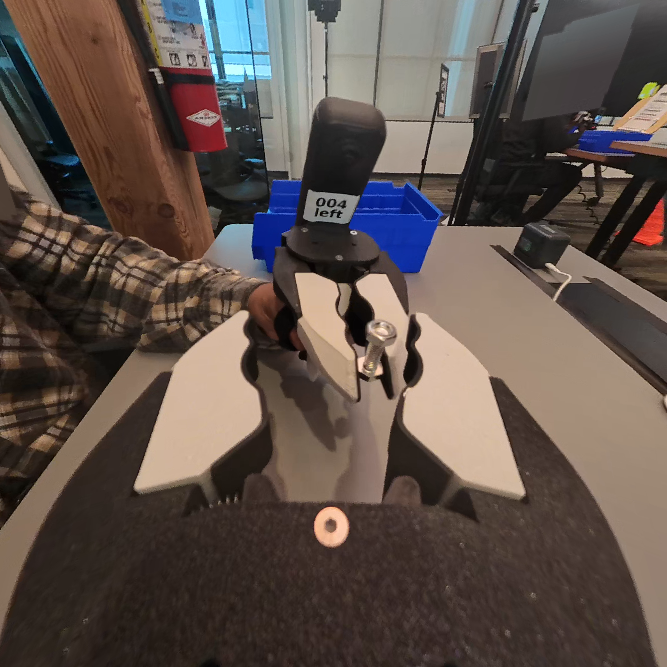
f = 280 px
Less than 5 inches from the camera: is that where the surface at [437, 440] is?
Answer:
yep
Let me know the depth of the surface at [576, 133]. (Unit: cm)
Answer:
188.1
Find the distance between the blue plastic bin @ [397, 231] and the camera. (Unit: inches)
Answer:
16.9
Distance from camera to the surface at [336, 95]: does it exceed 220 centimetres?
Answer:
yep
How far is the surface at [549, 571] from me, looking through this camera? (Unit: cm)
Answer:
4.8
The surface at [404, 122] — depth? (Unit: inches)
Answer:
167.3
